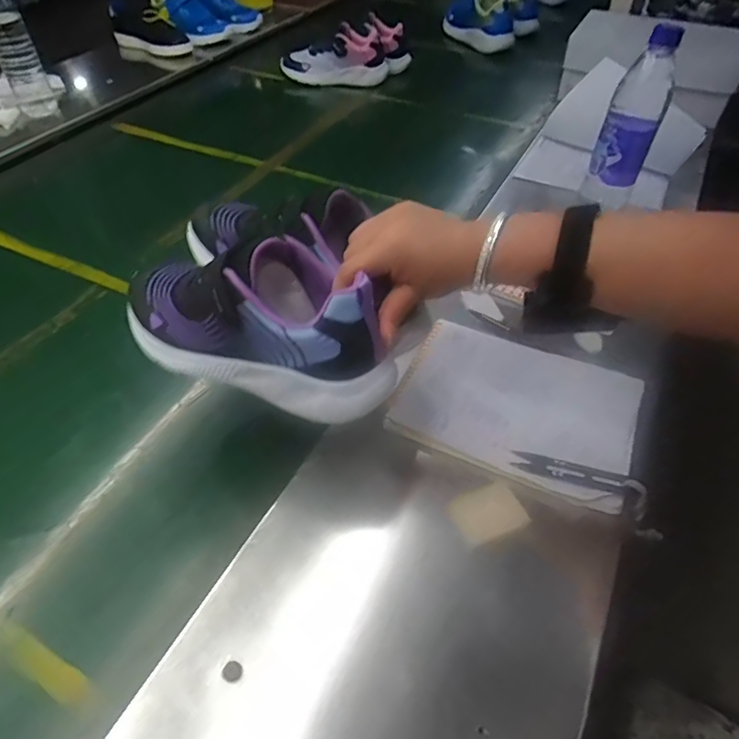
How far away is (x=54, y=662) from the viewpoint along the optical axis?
0.38 meters

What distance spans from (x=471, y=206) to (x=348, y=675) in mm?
647

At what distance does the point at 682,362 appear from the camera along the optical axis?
15.69 inches

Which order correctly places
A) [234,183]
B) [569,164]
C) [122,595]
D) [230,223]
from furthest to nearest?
1. [234,183]
2. [569,164]
3. [230,223]
4. [122,595]

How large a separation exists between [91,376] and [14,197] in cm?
50.9

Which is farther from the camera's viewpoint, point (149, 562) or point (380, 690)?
point (149, 562)

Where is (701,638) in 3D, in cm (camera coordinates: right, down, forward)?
(35.0, 28.4, 54.7)

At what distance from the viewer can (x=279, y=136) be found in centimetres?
153.0

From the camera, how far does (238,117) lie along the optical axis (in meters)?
1.50

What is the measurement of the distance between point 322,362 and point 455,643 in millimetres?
216

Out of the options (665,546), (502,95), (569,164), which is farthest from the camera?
(502,95)

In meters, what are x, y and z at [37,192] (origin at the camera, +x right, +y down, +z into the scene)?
(-0.608, -0.324, 0.951)

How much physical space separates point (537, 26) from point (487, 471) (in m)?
1.13

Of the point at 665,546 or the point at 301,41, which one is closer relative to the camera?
the point at 665,546

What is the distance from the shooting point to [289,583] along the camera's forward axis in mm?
388

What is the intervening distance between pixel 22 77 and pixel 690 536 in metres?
1.16

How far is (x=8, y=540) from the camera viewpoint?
62.1 cm

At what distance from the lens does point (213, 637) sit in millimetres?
365

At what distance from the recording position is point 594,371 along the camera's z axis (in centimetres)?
51.8

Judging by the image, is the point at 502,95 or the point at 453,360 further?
the point at 502,95

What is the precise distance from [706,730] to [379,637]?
0.30m

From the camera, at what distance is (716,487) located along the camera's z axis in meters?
0.47

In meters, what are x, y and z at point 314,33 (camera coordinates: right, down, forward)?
(-0.114, -0.695, 1.075)
